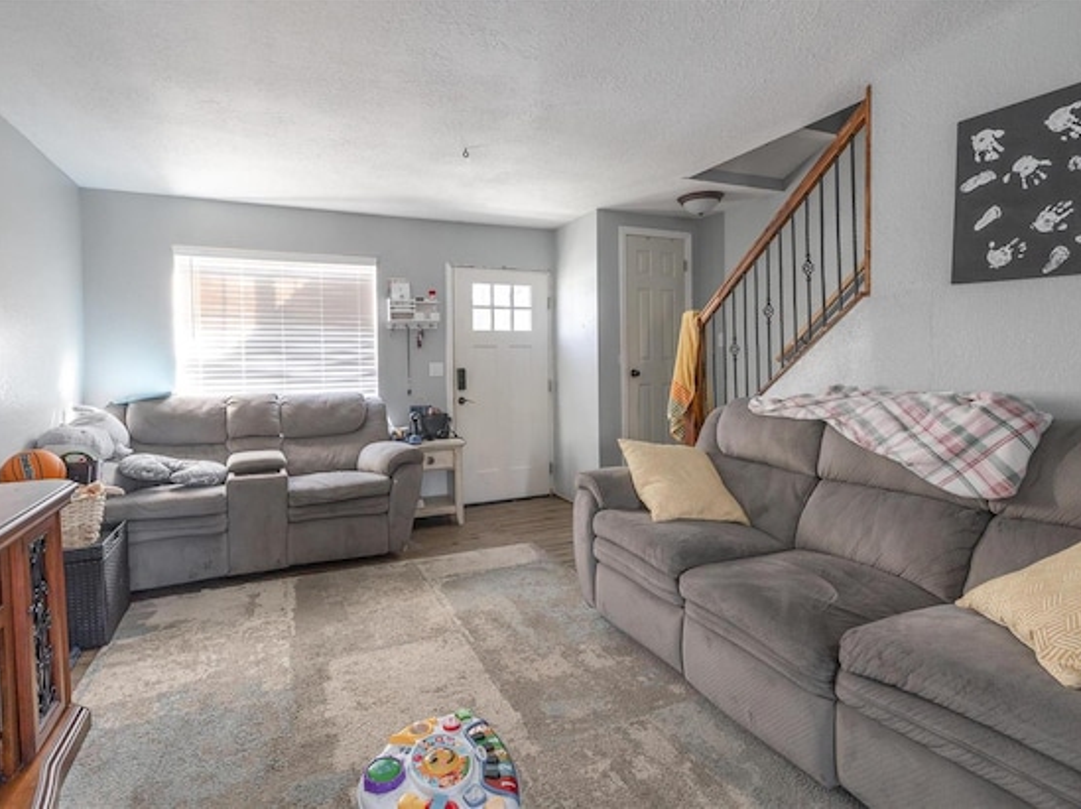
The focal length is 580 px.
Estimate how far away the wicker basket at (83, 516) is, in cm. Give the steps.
Endpoints: (82, 486), (82, 548)
Actual span ≈ 27.9 cm
Apparent span = 548 − 486 = 62 px
Distance = focal length × actual span / apparent span = 580 × 27.9 / 62 = 261.0 cm
